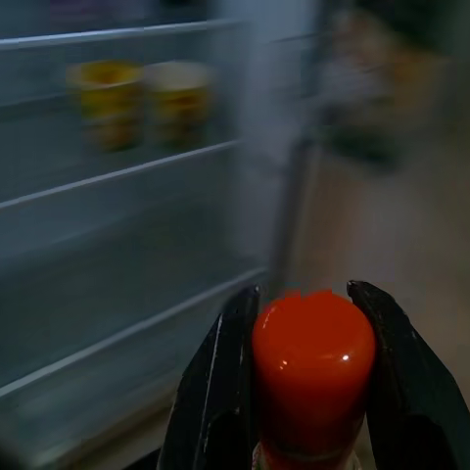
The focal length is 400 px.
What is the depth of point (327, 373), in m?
0.070
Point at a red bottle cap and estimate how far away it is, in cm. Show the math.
Pixel: (313, 343)
Endpoints: (257, 380), (368, 380)
Size in pixels = 368 - 257 = 111 px
Actual size: about 2.1 cm
Distance = focal length * actual size / size in pixels = 400 * 2.1 / 111 = 7.6 cm
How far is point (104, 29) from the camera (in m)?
0.425
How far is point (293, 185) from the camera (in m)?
0.518
